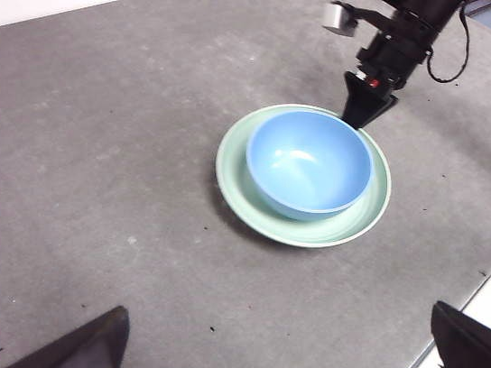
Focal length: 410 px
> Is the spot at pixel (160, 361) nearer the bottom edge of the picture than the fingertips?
Yes.
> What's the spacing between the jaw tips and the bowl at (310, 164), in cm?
42.0 cm.
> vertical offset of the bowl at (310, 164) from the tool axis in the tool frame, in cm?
5.1 cm down.
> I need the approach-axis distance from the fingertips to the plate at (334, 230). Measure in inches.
13.3 in.
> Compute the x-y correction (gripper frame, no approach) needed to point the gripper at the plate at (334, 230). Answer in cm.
6.0 cm right, then 11.1 cm down.
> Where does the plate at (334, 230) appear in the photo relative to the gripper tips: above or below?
Above.
